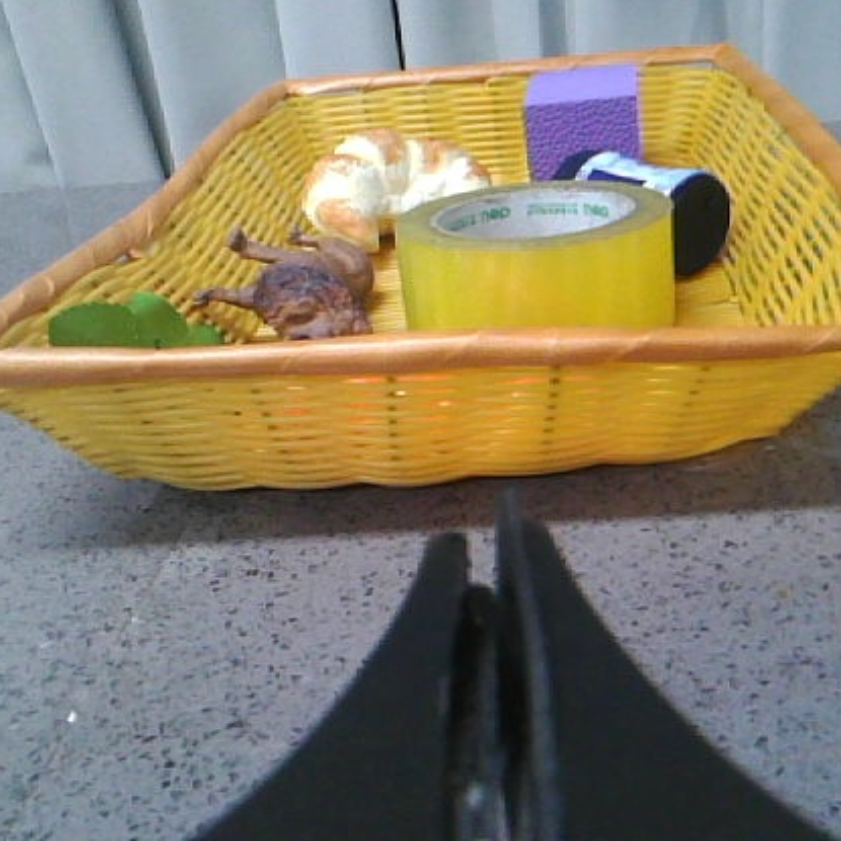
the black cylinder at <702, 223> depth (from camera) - 44.5 cm
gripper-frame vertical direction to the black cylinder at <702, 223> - down
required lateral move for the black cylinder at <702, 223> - right
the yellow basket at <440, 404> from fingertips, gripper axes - 1.3 cm left, 4.6 cm down and 15.5 cm forward
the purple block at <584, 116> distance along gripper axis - 43.0 cm
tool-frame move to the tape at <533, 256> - 1.7 cm right, 2.7 cm down and 23.8 cm forward
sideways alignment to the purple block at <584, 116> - 5.2 cm right
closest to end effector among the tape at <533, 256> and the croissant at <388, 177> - the tape
